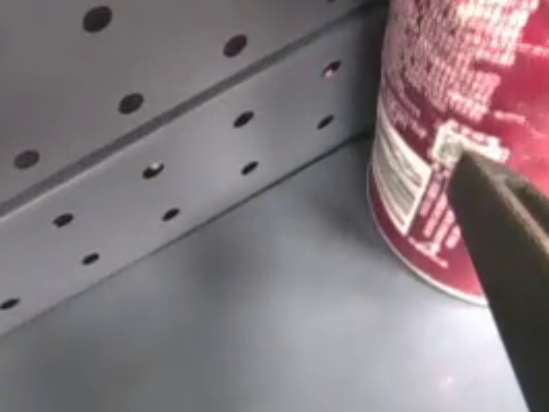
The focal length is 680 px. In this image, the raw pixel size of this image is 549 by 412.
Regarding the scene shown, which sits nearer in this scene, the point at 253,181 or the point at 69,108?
the point at 69,108

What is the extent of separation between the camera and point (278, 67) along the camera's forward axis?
163 mm

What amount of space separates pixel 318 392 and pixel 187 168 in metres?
0.066

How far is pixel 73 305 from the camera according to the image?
18.8 centimetres

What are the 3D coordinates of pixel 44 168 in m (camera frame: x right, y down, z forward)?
(-0.051, -0.008, 0.145)

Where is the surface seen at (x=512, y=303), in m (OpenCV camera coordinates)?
(0.036, 0.015, 0.116)

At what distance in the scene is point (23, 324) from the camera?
18.5 centimetres

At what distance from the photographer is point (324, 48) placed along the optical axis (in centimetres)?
16.8

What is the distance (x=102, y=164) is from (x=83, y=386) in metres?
0.065

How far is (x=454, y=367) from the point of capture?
7.11 inches

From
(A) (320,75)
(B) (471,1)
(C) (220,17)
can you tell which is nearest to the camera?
(B) (471,1)

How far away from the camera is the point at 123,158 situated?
156mm

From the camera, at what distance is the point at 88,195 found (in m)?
0.159

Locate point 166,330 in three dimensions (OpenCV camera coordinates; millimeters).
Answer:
(-30, 34, 185)

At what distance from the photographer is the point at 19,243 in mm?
157

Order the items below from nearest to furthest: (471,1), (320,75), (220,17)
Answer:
(471,1)
(220,17)
(320,75)

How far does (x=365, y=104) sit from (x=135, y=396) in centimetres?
10.4

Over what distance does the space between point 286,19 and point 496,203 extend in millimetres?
62

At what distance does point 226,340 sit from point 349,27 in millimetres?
85

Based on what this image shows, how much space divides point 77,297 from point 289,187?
7.0 cm

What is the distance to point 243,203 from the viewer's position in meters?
0.203

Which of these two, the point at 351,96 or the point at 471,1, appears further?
the point at 351,96

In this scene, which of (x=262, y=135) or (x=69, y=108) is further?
(x=262, y=135)
